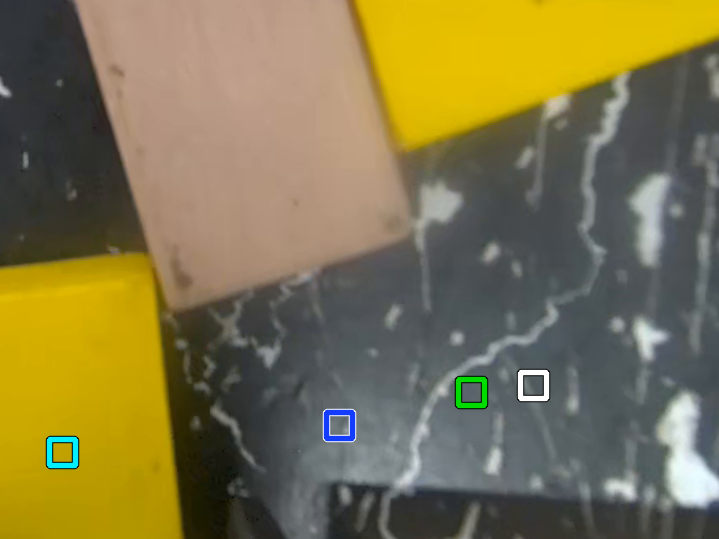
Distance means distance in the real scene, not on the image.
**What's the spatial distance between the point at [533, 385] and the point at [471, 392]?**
0.008 m.

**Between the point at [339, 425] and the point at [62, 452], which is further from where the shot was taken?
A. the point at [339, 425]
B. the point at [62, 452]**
A

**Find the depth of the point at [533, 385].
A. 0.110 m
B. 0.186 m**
A

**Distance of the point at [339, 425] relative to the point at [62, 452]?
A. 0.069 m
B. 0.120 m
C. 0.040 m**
C

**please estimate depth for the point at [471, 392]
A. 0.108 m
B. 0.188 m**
A

